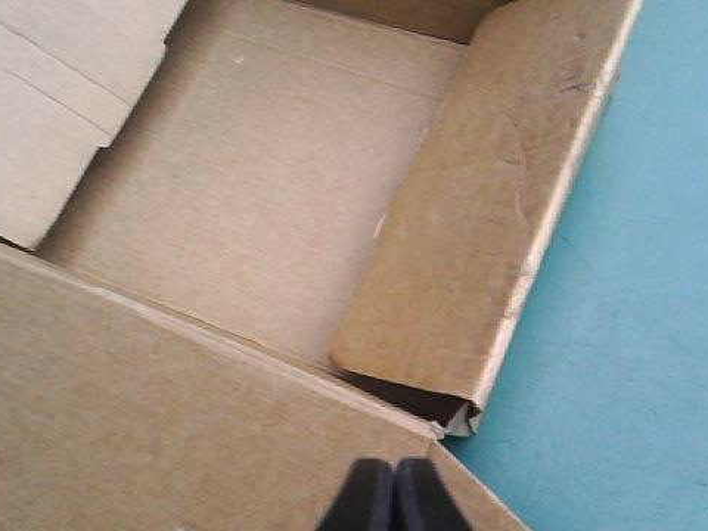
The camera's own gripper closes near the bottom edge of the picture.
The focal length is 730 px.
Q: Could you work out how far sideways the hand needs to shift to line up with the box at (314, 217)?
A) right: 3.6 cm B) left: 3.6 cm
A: B)
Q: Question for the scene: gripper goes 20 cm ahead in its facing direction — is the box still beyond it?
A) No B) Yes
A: B)
